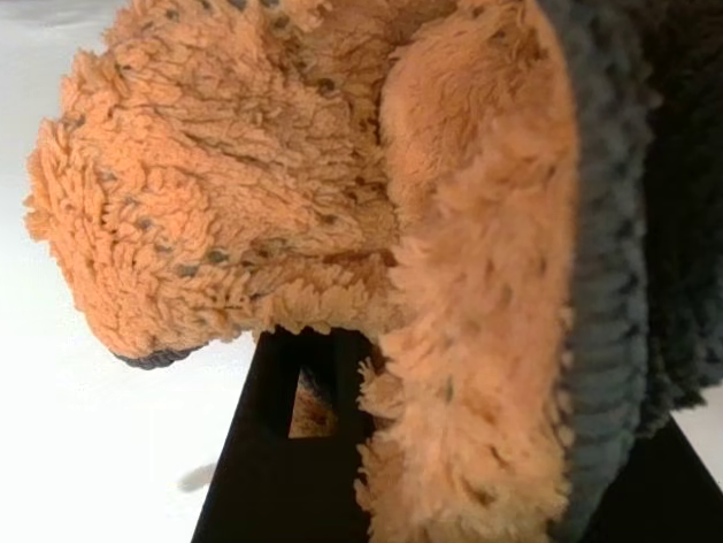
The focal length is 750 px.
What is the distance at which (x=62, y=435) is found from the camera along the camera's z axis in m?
0.279

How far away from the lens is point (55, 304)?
281 millimetres

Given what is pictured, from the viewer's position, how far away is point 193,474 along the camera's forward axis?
0.274 metres

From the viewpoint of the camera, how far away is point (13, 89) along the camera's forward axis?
287mm

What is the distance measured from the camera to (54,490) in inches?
10.96

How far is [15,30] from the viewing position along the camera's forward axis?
0.288 m

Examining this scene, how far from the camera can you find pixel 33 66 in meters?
0.286

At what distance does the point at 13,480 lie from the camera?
0.280 meters

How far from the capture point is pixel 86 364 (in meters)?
0.279
